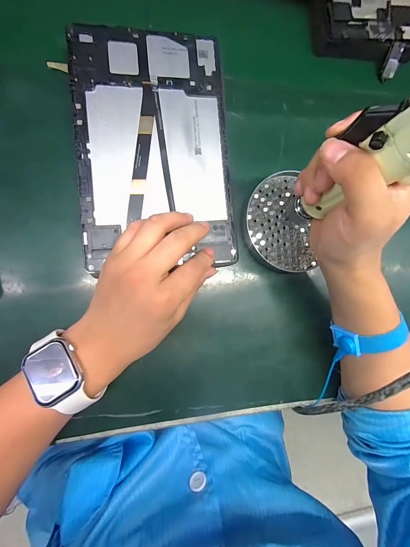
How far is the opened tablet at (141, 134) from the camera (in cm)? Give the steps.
Opposite edges: (76, 23), (96, 277)
Physical size ≈ 25.6 cm
Apparent size = √((96 − 76)² + (277 − 23)²) = 255 px
Focal length ≈ 250 px
Depth = focal length × physical size / apparent size = 250 × 25.6 / 255 = 25.1 cm
